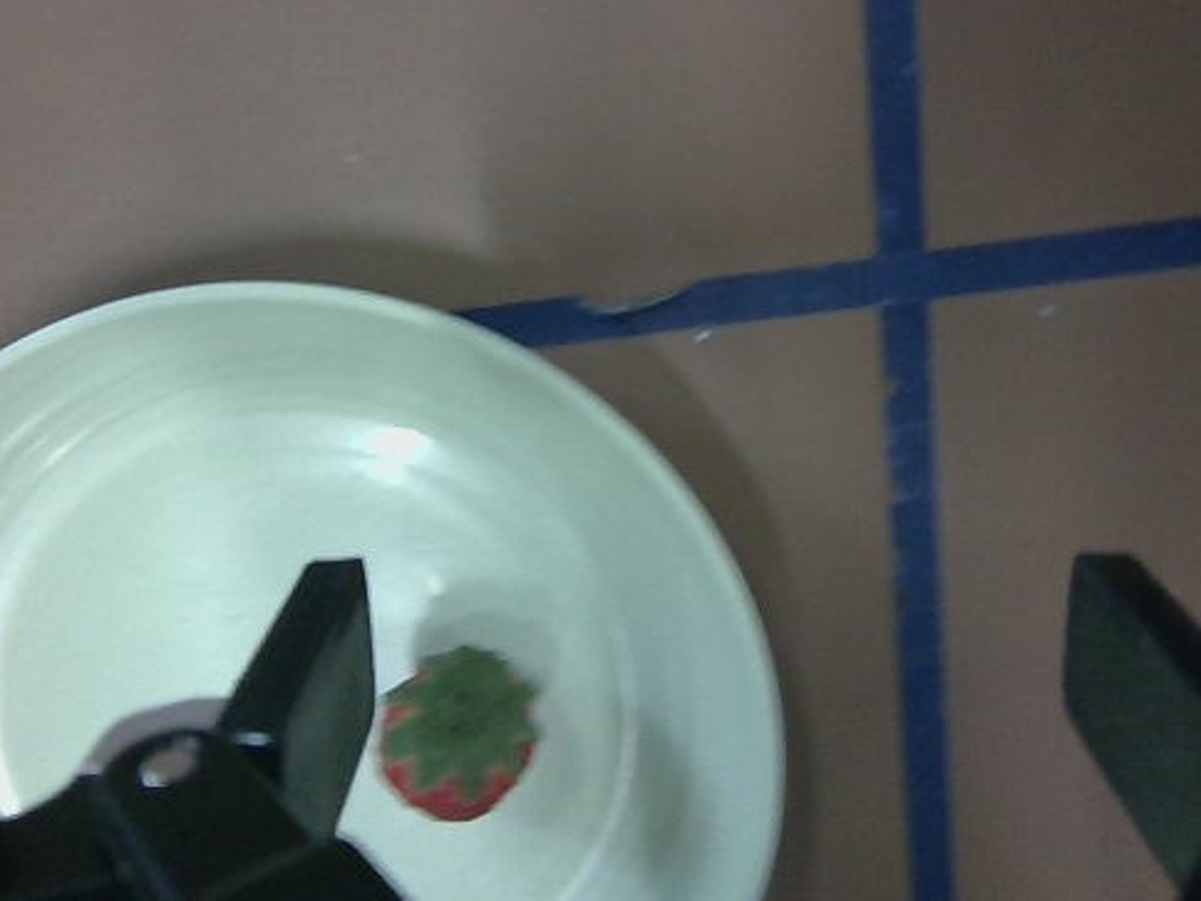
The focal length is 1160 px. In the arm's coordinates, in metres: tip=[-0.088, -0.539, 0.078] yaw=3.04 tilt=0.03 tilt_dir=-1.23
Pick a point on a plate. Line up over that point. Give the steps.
Plate: at (75, 547)
Going straight down, the gripper lands at: (702, 423)
Offset right in the image ≈ -0.128 m
Offset up in the image ≈ -0.023 m
Image right, in the arm's axes = (cos(yaw), sin(yaw)) = (cos(3.04), sin(3.04)) = (-0.995, 0.101)
Image up, in the arm's axes = (-sin(yaw), cos(yaw)) = (-0.101, -0.995)
Move = offset right × image right + offset up × image up = -0.128 × (-0.995, 0.101) + (-0.023) × (-0.101, -0.995) = (0.130, 0.010) m
Target = tip + move = (-0.088, -0.539) + (0.130, 0.010) = (0.042, -0.529) m
Distance to move = √(0.130² + 0.010²) = 0.130 m
Already lined up (within 0.02 m)? 0.130 ≥ 0.02, so no
